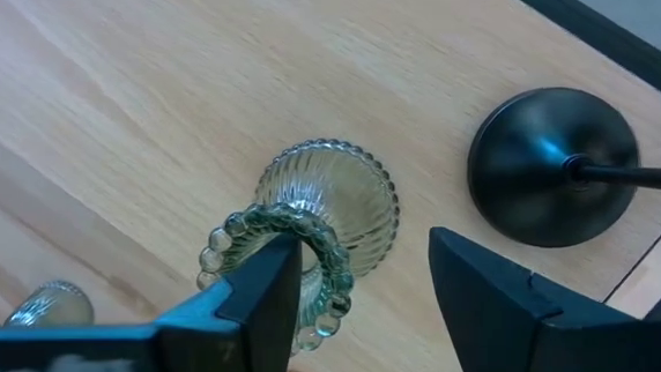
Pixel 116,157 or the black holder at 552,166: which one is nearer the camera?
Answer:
It looks like the black holder at 552,166 is nearer.
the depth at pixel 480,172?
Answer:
The camera is 15.9 centimeters from pixel 480,172.
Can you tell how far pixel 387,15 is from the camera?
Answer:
The depth is 16.4 centimeters.
